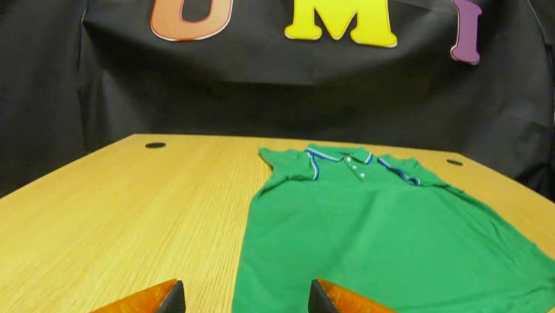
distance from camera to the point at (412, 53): 593 millimetres
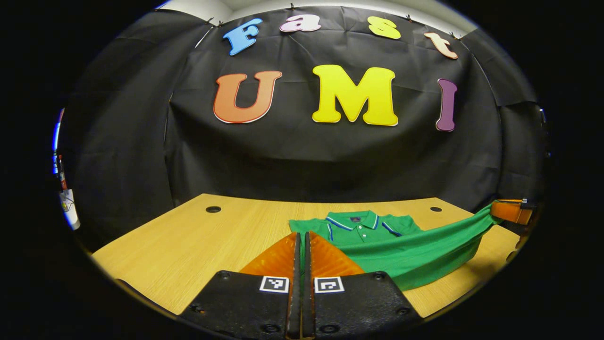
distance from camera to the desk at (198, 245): 231 millimetres
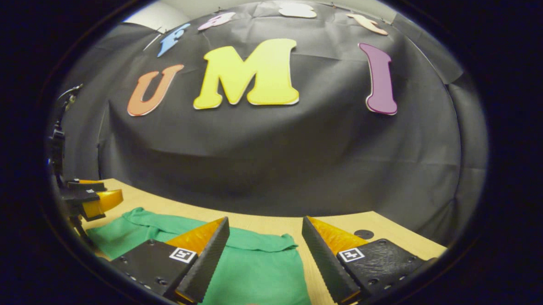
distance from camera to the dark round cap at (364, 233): 258 millimetres
